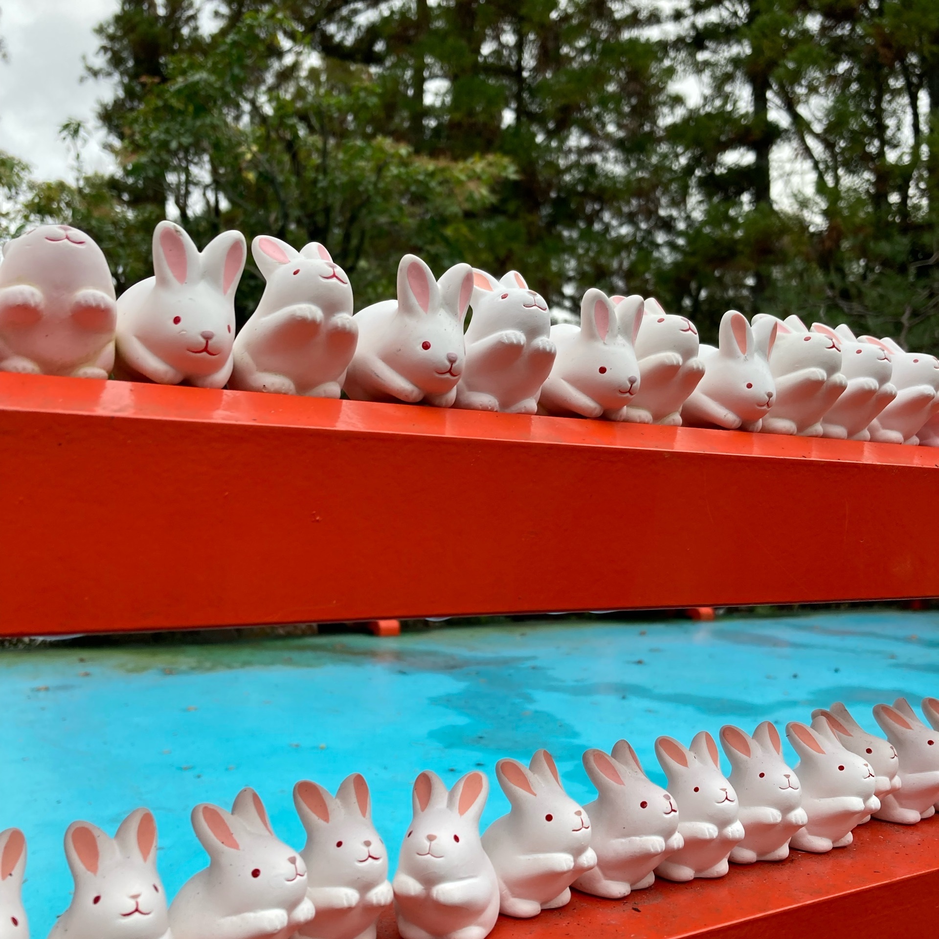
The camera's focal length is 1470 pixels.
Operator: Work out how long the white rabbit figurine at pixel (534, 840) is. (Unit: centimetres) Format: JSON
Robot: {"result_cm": 7.3}
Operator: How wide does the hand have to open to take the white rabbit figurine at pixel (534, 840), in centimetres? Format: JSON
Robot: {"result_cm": 4.7}
